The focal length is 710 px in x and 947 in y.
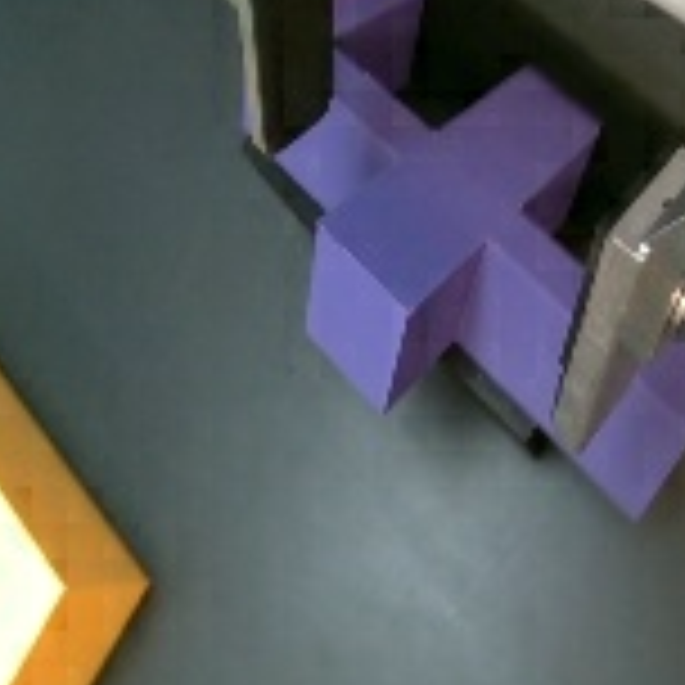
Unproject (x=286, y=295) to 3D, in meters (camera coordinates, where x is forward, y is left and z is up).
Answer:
(0.286, 0.022, 0.014)

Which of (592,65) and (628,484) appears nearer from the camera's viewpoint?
(628,484)

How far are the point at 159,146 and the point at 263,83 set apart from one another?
157 mm

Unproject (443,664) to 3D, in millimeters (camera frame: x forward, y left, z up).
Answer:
(244, -36, -85)

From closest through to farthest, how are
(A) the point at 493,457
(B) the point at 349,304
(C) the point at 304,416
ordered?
1. (B) the point at 349,304
2. (A) the point at 493,457
3. (C) the point at 304,416

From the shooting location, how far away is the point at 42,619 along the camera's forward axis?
0.767 ft

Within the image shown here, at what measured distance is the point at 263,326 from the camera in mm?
286

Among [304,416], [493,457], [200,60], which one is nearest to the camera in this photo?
[493,457]

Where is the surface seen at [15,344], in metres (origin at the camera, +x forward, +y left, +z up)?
(0.322, 0.146, -0.001)

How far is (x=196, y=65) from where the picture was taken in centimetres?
31.6

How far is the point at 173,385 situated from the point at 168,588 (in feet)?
0.202

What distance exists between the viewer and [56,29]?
34.4 cm

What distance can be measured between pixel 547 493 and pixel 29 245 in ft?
0.794

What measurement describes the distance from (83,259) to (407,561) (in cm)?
17.5

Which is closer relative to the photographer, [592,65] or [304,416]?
[592,65]

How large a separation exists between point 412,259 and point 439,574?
0.108m

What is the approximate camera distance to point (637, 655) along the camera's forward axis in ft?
0.739

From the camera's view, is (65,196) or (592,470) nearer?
(592,470)

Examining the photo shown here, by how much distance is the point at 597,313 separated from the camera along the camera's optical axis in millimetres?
122

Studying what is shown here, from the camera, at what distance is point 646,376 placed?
17.1 centimetres

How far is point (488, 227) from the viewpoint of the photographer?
0.190m

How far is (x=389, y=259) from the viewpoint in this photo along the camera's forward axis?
0.578ft

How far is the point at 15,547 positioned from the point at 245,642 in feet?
0.279
